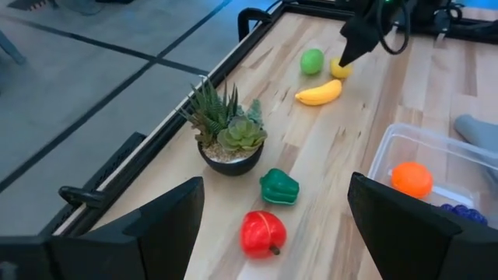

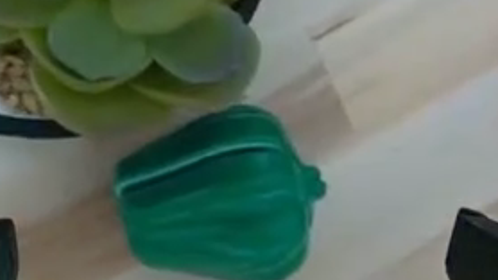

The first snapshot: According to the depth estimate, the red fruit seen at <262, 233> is 30.0 cm from the camera.
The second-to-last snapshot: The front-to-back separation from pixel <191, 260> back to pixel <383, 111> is 14.8 cm.
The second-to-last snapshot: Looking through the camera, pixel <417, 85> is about 51.9 cm away.
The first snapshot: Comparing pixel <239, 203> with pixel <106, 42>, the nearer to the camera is pixel <239, 203>.
